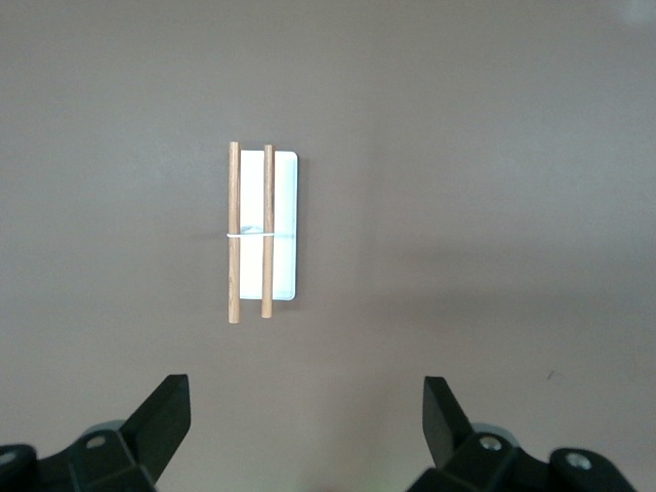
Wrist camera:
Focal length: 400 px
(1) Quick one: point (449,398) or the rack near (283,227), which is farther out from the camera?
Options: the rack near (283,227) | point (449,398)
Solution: the rack near (283,227)
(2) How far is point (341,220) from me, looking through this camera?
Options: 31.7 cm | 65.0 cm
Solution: 65.0 cm
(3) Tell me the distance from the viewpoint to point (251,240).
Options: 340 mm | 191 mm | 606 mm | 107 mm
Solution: 606 mm
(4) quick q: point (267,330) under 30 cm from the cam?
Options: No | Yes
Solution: No
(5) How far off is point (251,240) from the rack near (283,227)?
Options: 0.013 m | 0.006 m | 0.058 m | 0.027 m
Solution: 0.058 m
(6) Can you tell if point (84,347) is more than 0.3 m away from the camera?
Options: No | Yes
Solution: Yes
